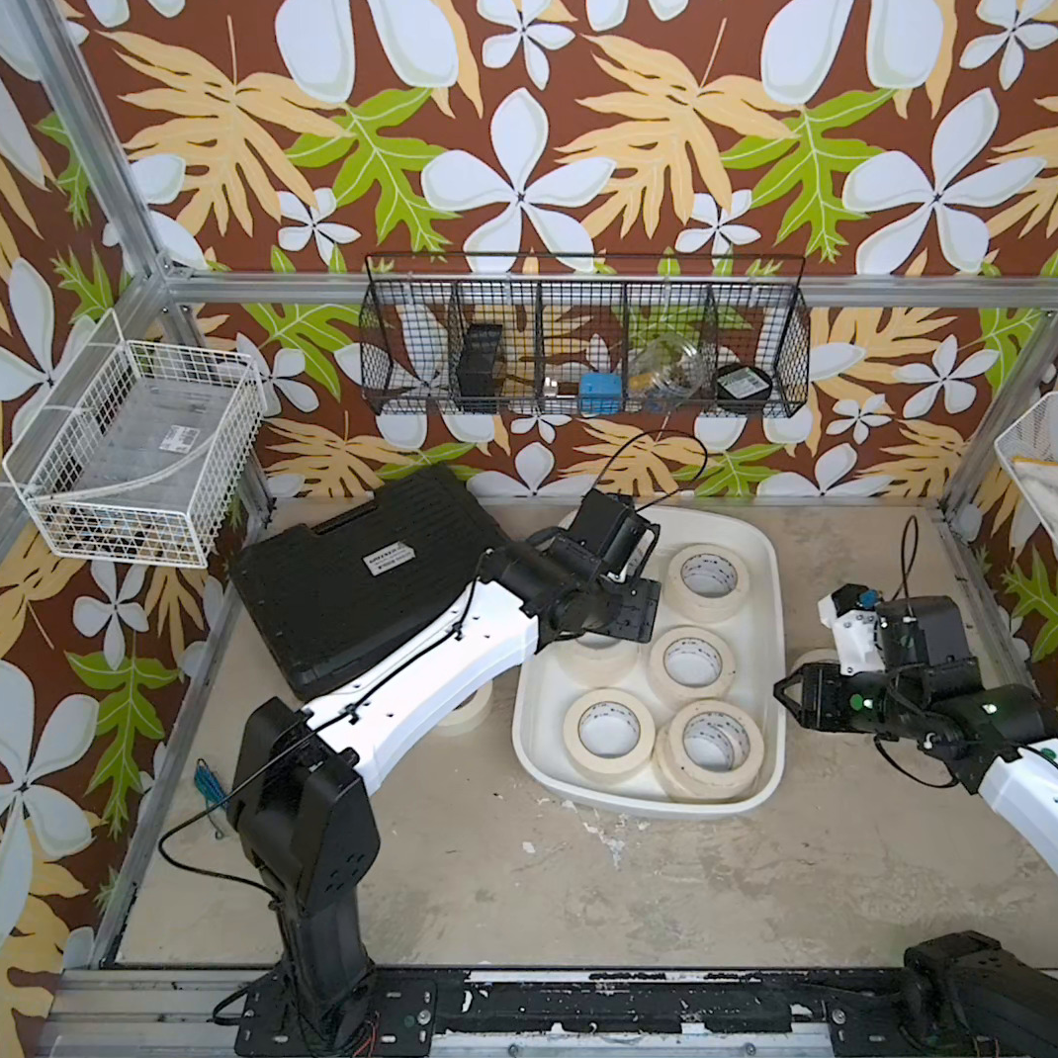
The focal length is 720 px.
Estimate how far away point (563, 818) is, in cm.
89.5
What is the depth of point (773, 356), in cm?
102.1
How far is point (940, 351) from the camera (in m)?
1.054
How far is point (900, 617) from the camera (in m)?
0.621
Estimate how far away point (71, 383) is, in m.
0.777
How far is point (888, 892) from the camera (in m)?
0.837
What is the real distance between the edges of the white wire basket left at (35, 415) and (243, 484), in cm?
20.4
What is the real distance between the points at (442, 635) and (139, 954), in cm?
59.2
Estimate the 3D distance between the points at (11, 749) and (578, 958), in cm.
61.3
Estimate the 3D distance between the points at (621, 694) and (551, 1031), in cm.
39.1
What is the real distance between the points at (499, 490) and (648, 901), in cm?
71.1
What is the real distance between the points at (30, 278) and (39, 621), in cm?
35.4
